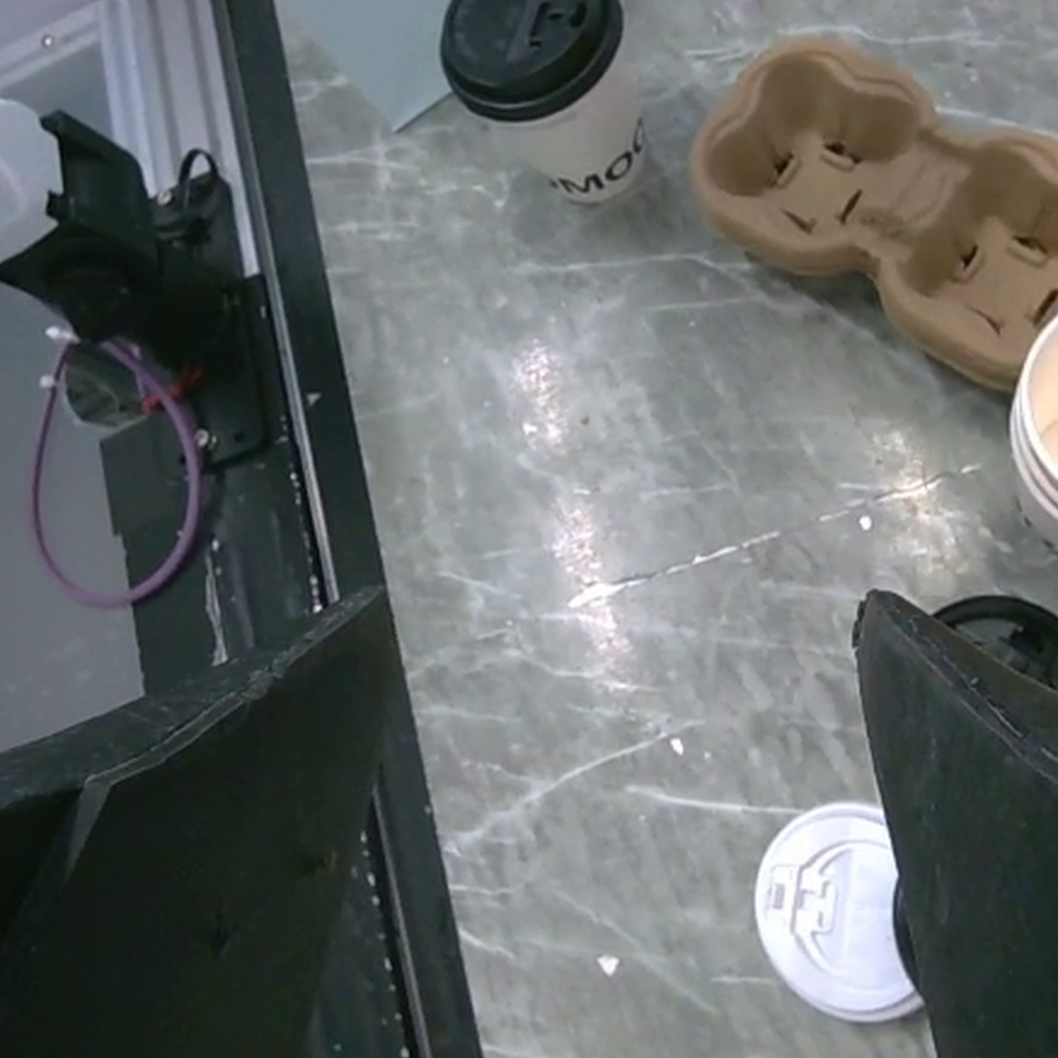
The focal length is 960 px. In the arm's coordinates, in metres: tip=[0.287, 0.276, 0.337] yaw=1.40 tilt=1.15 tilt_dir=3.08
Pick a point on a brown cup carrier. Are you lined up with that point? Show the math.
Brown cup carrier: pixel (826, 165)
Going straight down, the gripper lands at: (818, 701)
Offset right in the image ≈ 0.017 m
Offset up in the image ≈ 0.270 m
Image right, in the arm's axes = (cos(yaw), sin(yaw)) = (cos(1.40), sin(1.40)) = (0.170, 0.985)
Image up, in the arm's axes = (-sin(yaw), cos(yaw)) = (-0.985, 0.170)
Move = offset right * image right + offset up * image up = 0.017 * (0.170, 0.985) + 0.270 * (-0.985, 0.170) = (-0.263, 0.063) m
Goal = tip + move = (0.287, 0.276) + (-0.263, 0.063) = (0.024, 0.339) m
Length of the move = sqrt((-0.263)^2 + 0.063^2) = 0.270 m
Lined up (within 0.02 m)? 0.270 >= 0.02, so no
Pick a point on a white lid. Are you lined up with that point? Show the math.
White lid: pixel (826, 880)
Going straight down, the gripper lands at: (818, 701)
Offset right in the image ≈ 0.002 m
Offset up in the image ≈ -0.077 m
Image right, in the arm's axes = (cos(yaw), sin(yaw)) = (cos(1.40), sin(1.40)) = (0.170, 0.985)
Image up, in the arm's axes = (-sin(yaw), cos(yaw)) = (-0.985, 0.170)
Move = offset right * image right + offset up * image up = 0.002 * (0.170, 0.985) + (-0.077) * (-0.985, 0.170) = (0.076, -0.011) m
Goal = tip + move = (0.287, 0.276) + (0.076, -0.011) = (0.363, 0.265) m
Length of the move = sqrt(0.076^2 + (-0.011)^2) = 0.077 m
Lined up (within 0.02 m)? 0.077 >= 0.02, so no
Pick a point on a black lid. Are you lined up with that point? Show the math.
Black lid: pixel (531, 25)
Going straight down, the gripper lands at: (818, 701)
Offset right in the image ≈ -0.109 m
Offset up in the image ≈ 0.303 m
Image right, in the arm's axes = (cos(yaw), sin(yaw)) = (cos(1.40), sin(1.40)) = (0.170, 0.985)
Image up, in the arm's axes = (-sin(yaw), cos(yaw)) = (-0.985, 0.170)
Move = offset right * image right + offset up * image up = -0.109 * (0.170, 0.985) + 0.303 * (-0.985, 0.170) = (-0.317, -0.056) m
Goal = tip + move = (0.287, 0.276) + (-0.317, -0.056) = (-0.030, 0.220) m
Length of the move = sqrt((-0.317)^2 + (-0.056)^2) = 0.322 m
Lined up (within 0.02 m)? 0.322 >= 0.02, so no
